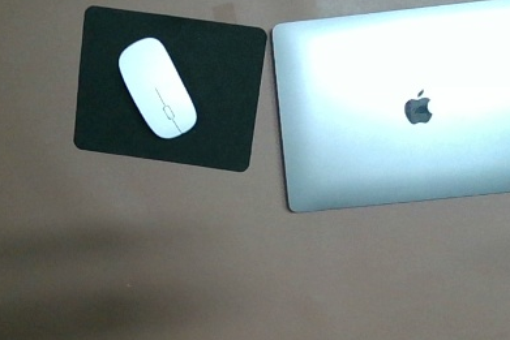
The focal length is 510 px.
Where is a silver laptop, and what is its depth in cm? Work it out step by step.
Pixel: (419, 104)
Endpoints: (411, 9), (430, 198)
Apparent size = √((430 − 411)² + (198 − 9)²) = 190 px
Actual size ≈ 20.9 cm
Distance = focal length × actual size ÷ apparent size = 510 × 20.9 ÷ 190 = 56.1 cm
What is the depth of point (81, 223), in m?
0.602
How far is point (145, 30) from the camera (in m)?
0.563
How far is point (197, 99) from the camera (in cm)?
57.3
